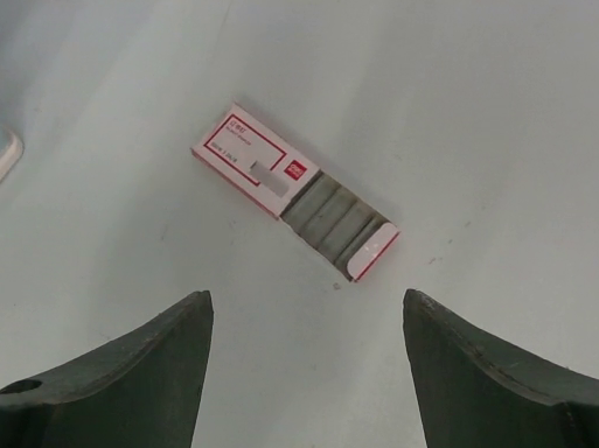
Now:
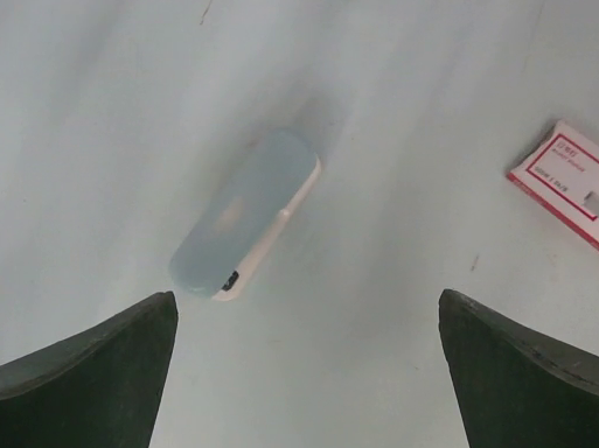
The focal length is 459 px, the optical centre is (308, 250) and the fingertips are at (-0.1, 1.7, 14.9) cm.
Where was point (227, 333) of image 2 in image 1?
out of view
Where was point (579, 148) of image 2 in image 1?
[247, 126]
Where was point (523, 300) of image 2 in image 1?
[208, 264]
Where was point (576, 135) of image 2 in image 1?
[245, 115]
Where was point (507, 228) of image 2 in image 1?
[191, 198]
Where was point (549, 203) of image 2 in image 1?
[223, 173]
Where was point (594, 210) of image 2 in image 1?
[258, 177]
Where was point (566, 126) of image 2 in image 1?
[238, 107]
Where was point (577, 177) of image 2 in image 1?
[245, 150]
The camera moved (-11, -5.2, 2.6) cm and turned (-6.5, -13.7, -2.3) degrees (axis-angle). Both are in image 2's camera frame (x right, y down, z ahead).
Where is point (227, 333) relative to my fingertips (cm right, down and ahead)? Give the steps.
Same point in image 1: out of view, so can't triangulate
Depth ~ 28.0 cm
Right of the camera = (x - centre x) * depth / focal length = (227 - 308) * 28.0 / 459 = -4.9 cm
Down from the camera = (y - centre y) * depth / focal length = (333 - 250) * 28.0 / 459 = 5.1 cm
From the fingertips = (right, down, depth) - fingertips = (-4.9, 5.1, 28.0) - (-0.1, 1.7, 14.9) = (-4.8, 3.4, 13.1) cm
Between the fingers? no
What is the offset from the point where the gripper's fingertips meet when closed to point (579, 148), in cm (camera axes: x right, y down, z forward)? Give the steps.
Same point in image 1: (247, 126)
Lens distortion: small
With the camera's turn undone = (247, 126) rotated by (6.5, 13.7, 2.3) degrees = (363, 68)
Shift in x = 363 - 579 = -216 px
Pixels from centre = 363 - 308 = 55 px
Depth = (focal length * move right - pixels from centre * move ahead) / shift = (459 * (-11) - 55 * 2.6) / (-216) = (-5049 - 143) / (-216) = -5192 / (-216) = 24.0 cm
Right of the camera ~ 14.4 cm
Down from the camera ~ -5.4 cm
From the fingertips = (right, down, depth) - fingertips = (14.4, -5.4, 24.0) - (-0.1, 1.7, 14.9) = (14.5, -7.1, 9.1) cm
Between the fingers? no
